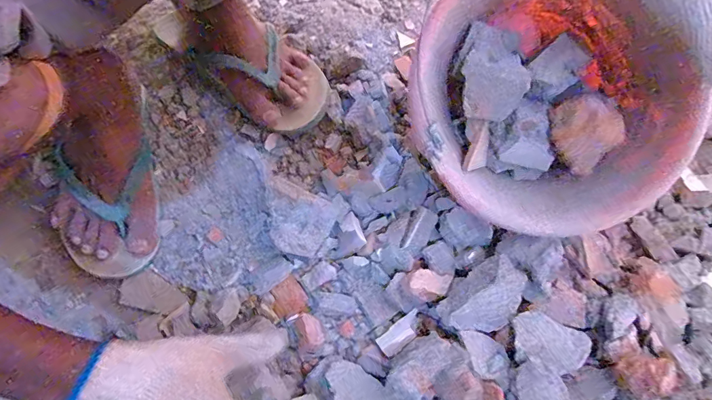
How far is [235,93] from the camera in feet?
1.779

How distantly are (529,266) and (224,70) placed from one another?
426mm

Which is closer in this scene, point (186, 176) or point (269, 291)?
point (269, 291)

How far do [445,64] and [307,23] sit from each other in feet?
0.843

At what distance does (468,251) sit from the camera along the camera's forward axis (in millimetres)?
454

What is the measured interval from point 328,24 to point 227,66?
17.3cm

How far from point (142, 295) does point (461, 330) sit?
36.0 centimetres

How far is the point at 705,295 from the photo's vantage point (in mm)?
434

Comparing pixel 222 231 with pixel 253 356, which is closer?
pixel 253 356

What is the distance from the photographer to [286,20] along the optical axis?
0.613 metres

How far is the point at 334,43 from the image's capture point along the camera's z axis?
0.602 m

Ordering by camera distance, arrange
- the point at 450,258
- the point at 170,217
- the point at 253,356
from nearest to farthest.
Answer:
the point at 253,356 < the point at 450,258 < the point at 170,217

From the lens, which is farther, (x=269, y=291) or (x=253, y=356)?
(x=269, y=291)

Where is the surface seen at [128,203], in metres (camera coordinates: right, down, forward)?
(-0.270, 0.004, 0.500)

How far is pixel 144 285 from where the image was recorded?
1.611 feet

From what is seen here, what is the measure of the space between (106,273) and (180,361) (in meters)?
0.197

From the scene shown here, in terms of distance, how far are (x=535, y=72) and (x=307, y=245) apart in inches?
11.51

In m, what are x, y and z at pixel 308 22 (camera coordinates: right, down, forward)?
(-0.069, -0.257, 0.611)

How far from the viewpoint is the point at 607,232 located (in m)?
0.484

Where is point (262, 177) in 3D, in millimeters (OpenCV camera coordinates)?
(-117, -29, 530)

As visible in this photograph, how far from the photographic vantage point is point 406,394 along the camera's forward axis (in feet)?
1.231

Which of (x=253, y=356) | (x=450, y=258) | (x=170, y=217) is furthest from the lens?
(x=170, y=217)

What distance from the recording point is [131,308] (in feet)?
1.583
